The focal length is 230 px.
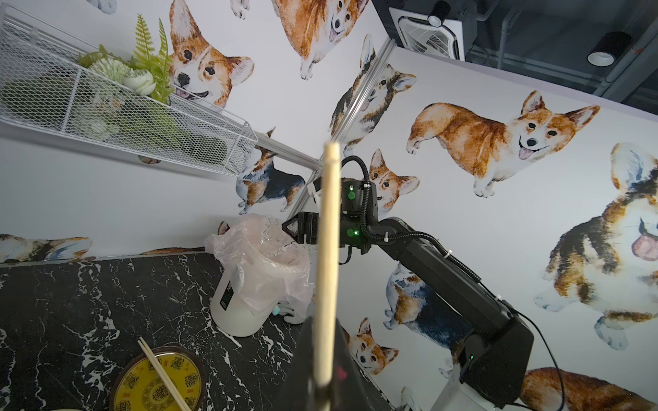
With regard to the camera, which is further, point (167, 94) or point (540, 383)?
point (540, 383)

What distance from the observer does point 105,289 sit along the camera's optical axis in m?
0.515

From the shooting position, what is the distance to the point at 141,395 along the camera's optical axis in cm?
39.8

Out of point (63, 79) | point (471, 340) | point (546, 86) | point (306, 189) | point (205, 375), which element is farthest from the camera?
point (306, 189)

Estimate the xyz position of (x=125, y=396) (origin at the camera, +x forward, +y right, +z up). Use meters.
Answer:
(0.387, -0.330, -0.310)

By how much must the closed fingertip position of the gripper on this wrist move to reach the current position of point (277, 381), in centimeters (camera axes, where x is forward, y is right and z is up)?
(45.8, -10.8, -35.7)

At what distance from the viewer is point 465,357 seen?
0.395m

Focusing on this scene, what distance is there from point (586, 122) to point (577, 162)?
0.094 metres

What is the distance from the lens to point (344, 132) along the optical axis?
3.128ft

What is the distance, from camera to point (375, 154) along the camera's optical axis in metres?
0.883

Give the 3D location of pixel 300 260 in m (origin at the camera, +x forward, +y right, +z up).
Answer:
(0.591, -0.056, -0.143)

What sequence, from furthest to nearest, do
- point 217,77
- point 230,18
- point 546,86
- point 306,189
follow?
1. point 306,189
2. point 546,86
3. point 217,77
4. point 230,18

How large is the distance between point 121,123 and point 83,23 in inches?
6.89

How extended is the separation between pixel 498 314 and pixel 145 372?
62.1 cm

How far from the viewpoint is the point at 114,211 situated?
1.875 ft

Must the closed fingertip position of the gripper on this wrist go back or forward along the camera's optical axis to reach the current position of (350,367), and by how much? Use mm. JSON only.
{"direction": "back", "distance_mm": 26}

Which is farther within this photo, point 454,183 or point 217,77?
point 454,183

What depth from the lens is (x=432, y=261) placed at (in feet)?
1.285

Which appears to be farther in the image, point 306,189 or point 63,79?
point 306,189

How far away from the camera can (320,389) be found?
0.062 metres

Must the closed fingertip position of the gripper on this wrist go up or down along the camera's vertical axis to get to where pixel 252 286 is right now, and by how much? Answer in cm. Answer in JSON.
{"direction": "down", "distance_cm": 12.0}

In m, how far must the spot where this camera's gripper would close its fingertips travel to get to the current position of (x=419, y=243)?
0.349

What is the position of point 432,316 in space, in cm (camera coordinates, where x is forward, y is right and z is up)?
(70.7, 34.0, -33.4)

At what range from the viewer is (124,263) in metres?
0.591

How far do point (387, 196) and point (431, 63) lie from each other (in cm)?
45.8

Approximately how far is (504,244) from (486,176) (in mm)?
185

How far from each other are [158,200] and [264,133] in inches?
13.84
